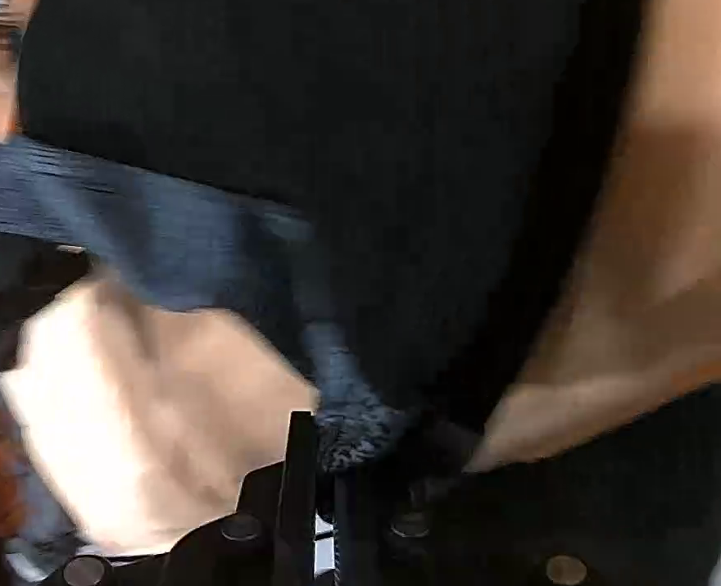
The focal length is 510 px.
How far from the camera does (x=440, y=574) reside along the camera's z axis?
0.232ft

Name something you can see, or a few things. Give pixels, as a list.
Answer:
- black cloth (331,102)

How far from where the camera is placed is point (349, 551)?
0.08 m

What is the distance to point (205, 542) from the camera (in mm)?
76

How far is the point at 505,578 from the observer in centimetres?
7.1

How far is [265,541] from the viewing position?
0.08 m

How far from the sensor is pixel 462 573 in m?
0.07

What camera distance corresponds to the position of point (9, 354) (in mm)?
171
